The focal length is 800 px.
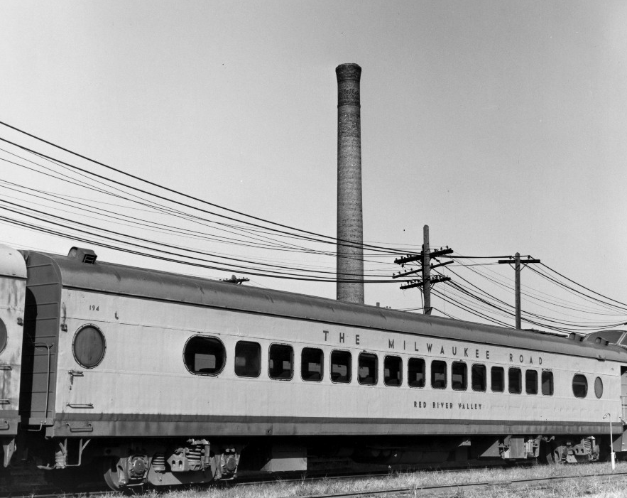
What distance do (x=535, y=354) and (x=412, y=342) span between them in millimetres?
4923

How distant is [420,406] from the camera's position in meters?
17.3

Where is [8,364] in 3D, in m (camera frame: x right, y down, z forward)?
(-4.23, 1.60, 11.16)

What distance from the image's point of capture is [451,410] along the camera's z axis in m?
18.1

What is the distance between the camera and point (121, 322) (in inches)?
486

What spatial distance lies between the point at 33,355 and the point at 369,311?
708 centimetres

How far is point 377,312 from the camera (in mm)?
16713

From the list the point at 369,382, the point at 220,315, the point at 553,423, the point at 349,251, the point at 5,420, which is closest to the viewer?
the point at 5,420

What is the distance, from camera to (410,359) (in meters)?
17.2

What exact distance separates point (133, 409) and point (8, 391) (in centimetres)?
199

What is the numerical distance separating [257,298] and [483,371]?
711 centimetres

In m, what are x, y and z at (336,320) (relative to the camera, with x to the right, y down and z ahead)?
(0.44, 1.38, 15.66)

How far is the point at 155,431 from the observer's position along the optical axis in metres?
12.7

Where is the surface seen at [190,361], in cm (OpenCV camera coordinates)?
(-203, 185, 1327)

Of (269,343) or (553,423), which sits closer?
(269,343)

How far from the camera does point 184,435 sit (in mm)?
13081

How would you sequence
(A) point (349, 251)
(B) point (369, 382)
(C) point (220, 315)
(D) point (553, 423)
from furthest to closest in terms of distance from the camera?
1. (A) point (349, 251)
2. (D) point (553, 423)
3. (B) point (369, 382)
4. (C) point (220, 315)

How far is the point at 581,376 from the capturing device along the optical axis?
22310 millimetres

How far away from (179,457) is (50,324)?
334 cm

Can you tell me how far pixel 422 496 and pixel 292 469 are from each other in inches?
101

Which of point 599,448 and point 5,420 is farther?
point 599,448

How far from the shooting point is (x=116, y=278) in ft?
40.9

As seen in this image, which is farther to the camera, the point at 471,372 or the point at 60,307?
the point at 471,372
